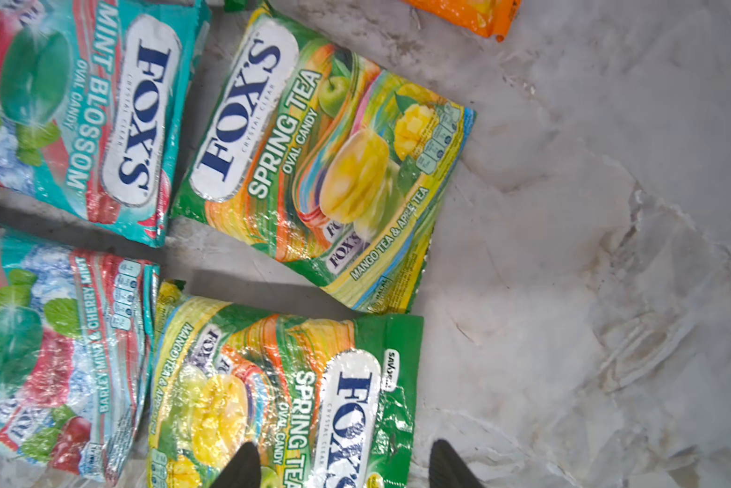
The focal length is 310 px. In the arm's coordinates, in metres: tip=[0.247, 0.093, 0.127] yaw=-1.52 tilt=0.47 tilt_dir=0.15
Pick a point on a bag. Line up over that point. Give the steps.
Bag: at (30, 314)
Going straight down, the gripper lands at: (349, 375)
Gap right in the image ~ -0.185 m
Gap up in the image ~ 0.031 m
Image right, in the arm's axes = (cos(yaw), sin(yaw)) = (cos(-1.52), sin(-1.52)) = (0.051, -0.999)
Image up, in the arm's axes = (-sin(yaw), cos(yaw)) = (0.999, 0.051)
Move = gap right * image right + gap up * image up = -0.185 * (0.051, -0.999) + 0.031 * (0.999, 0.051) = (0.022, 0.186) m
New position = tip + move = (0.247, 0.093) + (0.022, 0.186) = (0.269, 0.279) m
Distance to move = sqrt(0.022**2 + 0.186**2) = 0.187 m
Lined up before the move (within 0.02 m)? 0.187 >= 0.02, so no
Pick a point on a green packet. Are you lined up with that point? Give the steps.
Green packet: at (304, 387)
Going straight down, the gripper lands at: (349, 375)
Gap right in the image ~ -0.024 m
Gap up in the image ~ -0.005 m
Image right, in the arm's axes = (cos(yaw), sin(yaw)) = (cos(-1.52), sin(-1.52)) = (0.051, -0.999)
Image up, in the arm's axes = (-sin(yaw), cos(yaw)) = (0.999, 0.051)
Move = gap right * image right + gap up * image up = -0.024 * (0.051, -0.999) + (-0.005) * (0.999, 0.051) = (-0.006, 0.024) m
New position = tip + move = (0.247, 0.093) + (-0.006, 0.024) = (0.241, 0.117) m
Distance to move = sqrt((-0.006)**2 + 0.024**2) = 0.025 m
Lined up (within 0.02 m)? 0.025 >= 0.02, so no
